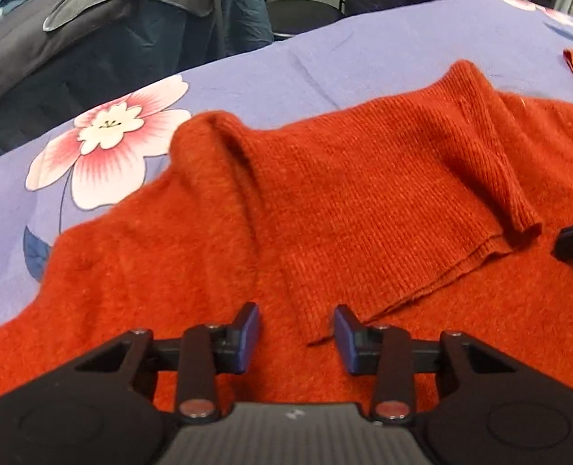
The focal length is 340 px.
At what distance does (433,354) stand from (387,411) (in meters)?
0.038

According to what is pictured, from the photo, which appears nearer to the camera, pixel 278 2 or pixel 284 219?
pixel 284 219

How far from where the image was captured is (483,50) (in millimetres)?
257

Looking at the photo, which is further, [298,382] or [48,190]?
[48,190]

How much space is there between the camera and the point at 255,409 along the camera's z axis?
6.4cm

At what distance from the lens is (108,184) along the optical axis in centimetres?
20.4

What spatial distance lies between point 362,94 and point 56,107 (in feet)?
2.009

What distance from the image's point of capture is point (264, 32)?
0.676 metres

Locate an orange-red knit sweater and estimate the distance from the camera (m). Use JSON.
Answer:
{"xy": [381, 194], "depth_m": 0.174}

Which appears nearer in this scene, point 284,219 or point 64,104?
point 284,219

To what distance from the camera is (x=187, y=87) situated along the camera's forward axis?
0.257 m

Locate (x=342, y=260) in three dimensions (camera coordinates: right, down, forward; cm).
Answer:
(2.7, 1.3, 15.8)

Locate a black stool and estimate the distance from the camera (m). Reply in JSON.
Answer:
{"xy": [304, 15], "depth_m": 0.831}

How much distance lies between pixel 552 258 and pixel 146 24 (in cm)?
62.5

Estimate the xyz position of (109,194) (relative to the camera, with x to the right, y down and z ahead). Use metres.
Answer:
(-0.116, -0.025, 0.200)

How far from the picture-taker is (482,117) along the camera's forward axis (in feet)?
0.580

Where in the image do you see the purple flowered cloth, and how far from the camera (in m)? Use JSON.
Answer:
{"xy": [336, 55], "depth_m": 0.261}

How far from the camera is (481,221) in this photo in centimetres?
15.9

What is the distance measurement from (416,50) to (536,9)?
0.941ft

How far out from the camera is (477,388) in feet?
0.200
